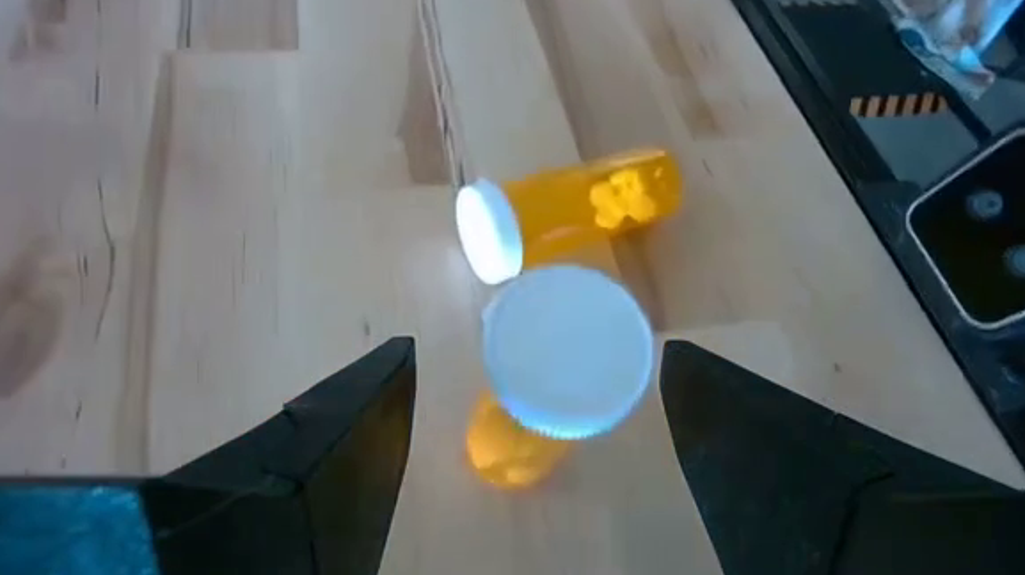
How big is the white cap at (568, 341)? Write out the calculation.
Actual size: about 2.5 cm
Edge pixels: (568, 267), (568, 439)
Size in the image = 439 - 267 = 172 px
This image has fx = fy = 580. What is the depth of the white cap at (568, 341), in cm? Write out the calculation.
Distance = focal length * actual size / size in the image = 580 * 2.5 / 172 = 8.4 cm
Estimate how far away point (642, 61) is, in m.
0.222
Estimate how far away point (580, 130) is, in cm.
19.8
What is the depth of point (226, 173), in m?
0.169
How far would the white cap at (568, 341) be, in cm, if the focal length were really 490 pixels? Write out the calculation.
Distance = focal length * actual size / size in the image = 490 * 2.5 / 172 = 7.1 cm
